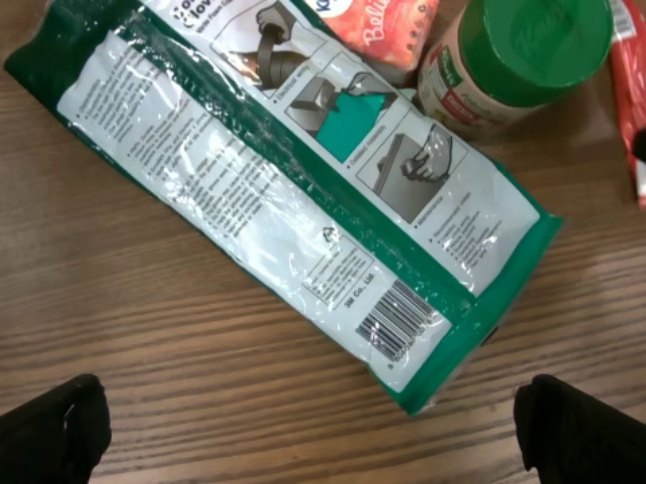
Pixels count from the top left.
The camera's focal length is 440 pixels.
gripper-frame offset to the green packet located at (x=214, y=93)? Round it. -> 5cm left, 4cm up, 15cm forward
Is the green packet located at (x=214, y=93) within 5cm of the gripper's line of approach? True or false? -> false
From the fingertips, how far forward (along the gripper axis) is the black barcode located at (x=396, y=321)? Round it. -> 12cm
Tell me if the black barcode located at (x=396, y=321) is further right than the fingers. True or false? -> true
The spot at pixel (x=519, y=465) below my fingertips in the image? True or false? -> true
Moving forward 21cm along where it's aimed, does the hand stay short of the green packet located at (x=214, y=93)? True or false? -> false
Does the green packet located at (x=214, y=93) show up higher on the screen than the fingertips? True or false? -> true
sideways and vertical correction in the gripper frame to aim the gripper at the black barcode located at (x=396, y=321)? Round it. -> 4cm right, 7cm down
